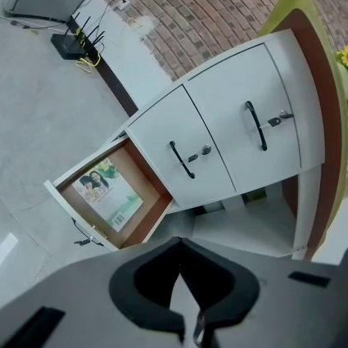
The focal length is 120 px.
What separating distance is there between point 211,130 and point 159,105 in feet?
0.422

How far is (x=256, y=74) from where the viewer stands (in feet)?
0.571

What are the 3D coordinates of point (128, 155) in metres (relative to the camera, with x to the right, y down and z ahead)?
(-0.179, -0.075, 0.477)

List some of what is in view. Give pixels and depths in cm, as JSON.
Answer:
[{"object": "drawer", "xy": [154, 214], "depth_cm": 44.6}]

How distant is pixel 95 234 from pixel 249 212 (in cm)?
91.3

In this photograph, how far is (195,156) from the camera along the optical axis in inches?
10.99

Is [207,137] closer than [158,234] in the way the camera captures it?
Yes

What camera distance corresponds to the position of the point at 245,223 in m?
0.727

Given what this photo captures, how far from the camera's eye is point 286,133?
21.0 centimetres

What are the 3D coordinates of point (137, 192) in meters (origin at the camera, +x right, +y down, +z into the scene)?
(-0.139, 0.072, 0.466)

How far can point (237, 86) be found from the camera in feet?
0.651

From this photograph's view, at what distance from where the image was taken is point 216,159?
0.292 meters

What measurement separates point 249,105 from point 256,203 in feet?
2.728

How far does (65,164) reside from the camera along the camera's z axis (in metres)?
0.370

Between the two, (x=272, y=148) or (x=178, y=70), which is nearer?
(x=272, y=148)

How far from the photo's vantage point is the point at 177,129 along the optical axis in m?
0.281

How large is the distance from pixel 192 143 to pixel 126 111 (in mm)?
696
